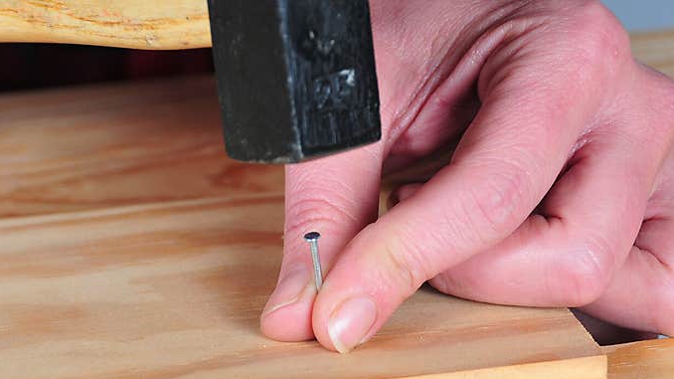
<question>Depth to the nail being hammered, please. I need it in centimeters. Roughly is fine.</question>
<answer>Its depth is about 43 centimeters.</answer>
